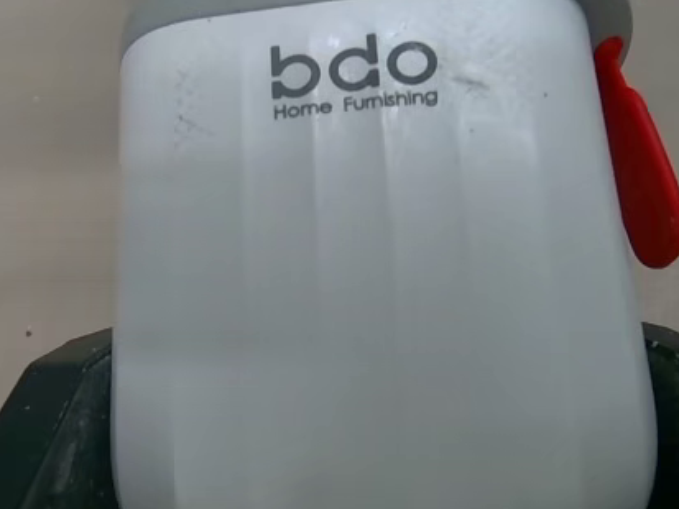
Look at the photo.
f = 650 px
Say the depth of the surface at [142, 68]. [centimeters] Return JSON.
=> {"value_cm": 8.1}
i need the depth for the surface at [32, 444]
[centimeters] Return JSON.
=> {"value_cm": 6.2}
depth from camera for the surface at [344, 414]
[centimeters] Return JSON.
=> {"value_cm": 6.5}
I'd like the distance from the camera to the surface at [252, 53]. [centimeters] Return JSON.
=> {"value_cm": 7.9}
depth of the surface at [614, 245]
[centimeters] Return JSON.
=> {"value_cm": 7.2}
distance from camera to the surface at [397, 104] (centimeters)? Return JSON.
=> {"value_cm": 7.4}
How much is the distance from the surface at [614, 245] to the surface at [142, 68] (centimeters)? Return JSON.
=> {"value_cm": 6.0}
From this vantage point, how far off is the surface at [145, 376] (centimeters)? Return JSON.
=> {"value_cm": 6.7}
